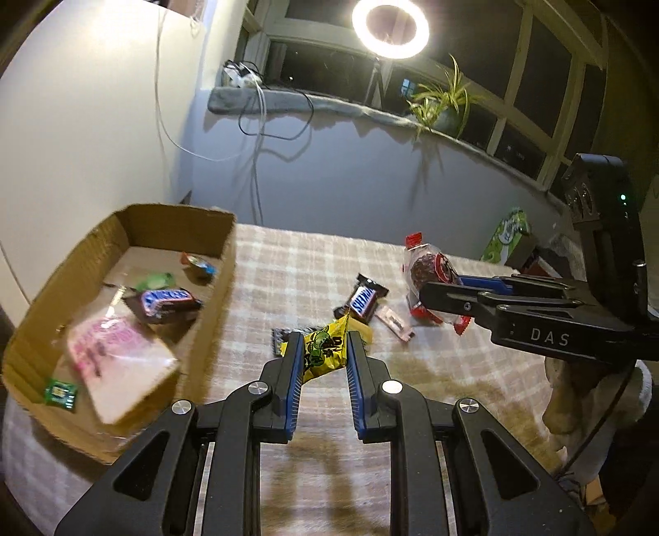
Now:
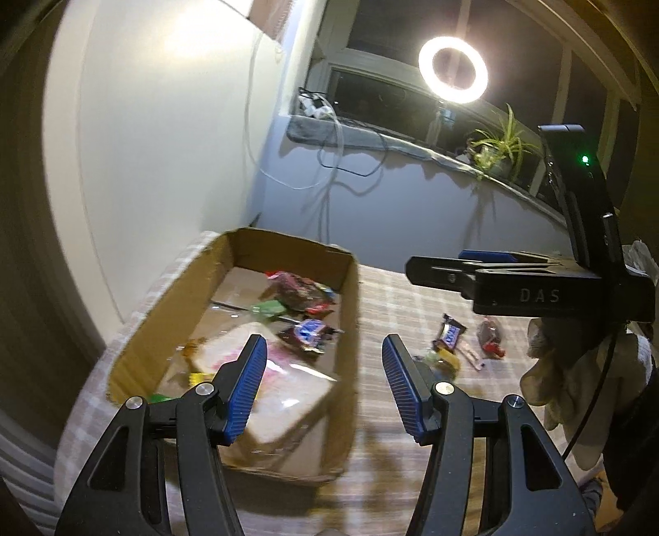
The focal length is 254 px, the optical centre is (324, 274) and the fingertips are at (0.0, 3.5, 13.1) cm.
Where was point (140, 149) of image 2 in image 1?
[36, 147]
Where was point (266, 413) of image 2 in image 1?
[109, 393]
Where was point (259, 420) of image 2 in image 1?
[103, 400]
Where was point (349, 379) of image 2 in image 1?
[202, 355]
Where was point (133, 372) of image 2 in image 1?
[26, 357]
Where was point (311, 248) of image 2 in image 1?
[195, 214]
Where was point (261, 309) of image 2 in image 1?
[142, 285]
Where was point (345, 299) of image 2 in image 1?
[223, 263]
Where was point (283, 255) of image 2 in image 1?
[171, 227]
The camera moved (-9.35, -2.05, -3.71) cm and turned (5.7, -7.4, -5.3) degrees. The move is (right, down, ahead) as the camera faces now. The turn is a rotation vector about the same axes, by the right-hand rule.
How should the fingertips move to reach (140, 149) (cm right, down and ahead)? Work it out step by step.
Same point in image 1: (36, 147)
Lens distortion: too large to triangulate
Depth by eye ≈ 19.3 cm
Right of the camera ≈ -19.7 cm
Down from the camera ≈ -13.3 cm
From the fingertips = (right, down, depth) - fingertips = (-19.7, -13.3, 19.3) - (0.0, 3.5, 13.1) = (-19.7, -16.8, 6.2) cm
Between the fingers? no
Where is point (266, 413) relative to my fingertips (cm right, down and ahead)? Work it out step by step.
Same point in image 1: (109, 393)
Lens distortion: too large to triangulate
Depth by eye ≈ 15.6 cm
Right of the camera ≈ -4.1 cm
Down from the camera ≈ 9.8 cm
From the fingertips = (right, down, depth) - fingertips = (-4.1, 9.8, 15.6) - (0.0, 3.5, 13.1) = (-4.1, 6.3, 2.5) cm
Between the fingers? no
